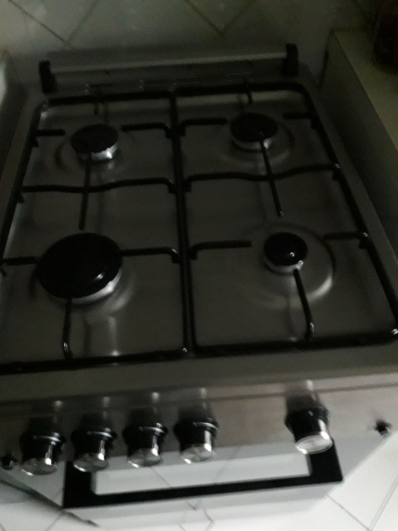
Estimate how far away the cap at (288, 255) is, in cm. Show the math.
Edges: (262, 252), (307, 252)
True size ≈ 5.3 cm
Size in the image = 307 - 262 = 45 px
Focal length ≈ 410 px
Depth = focal length × true size / size in the image = 410 × 5.3 / 45 = 48.3 cm
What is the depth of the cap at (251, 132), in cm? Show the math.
Edges: (230, 131), (278, 131)
True size ≈ 7.2 cm
Size in the image = 278 - 230 = 48 px
Depth = focal length × true size / size in the image = 410 × 7.2 / 48 = 61.5 cm
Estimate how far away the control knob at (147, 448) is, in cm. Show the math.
Edges: (144, 424), (144, 467)
True size ≈ 4.6 cm
Size in the image = 467 - 424 = 43 px
Depth = focal length × true size / size in the image = 410 × 4.6 / 43 = 43.9 cm
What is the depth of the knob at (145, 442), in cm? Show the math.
Edges: (145, 425), (145, 467)
True size ≈ 4.5 cm
Size in the image = 467 - 425 = 42 px
Depth = focal length × true size / size in the image = 410 × 4.5 / 42 = 43.9 cm
